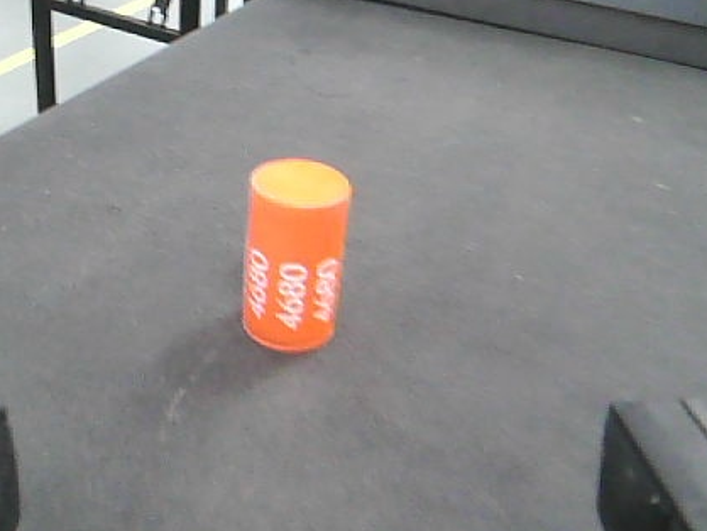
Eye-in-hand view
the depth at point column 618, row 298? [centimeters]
~46 centimeters
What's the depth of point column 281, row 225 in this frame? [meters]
~0.34 meters
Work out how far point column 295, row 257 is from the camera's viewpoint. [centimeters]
~35 centimeters
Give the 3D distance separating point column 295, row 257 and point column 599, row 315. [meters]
~0.18 meters
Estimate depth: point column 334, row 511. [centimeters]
~32 centimeters
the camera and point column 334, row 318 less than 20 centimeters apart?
Nope
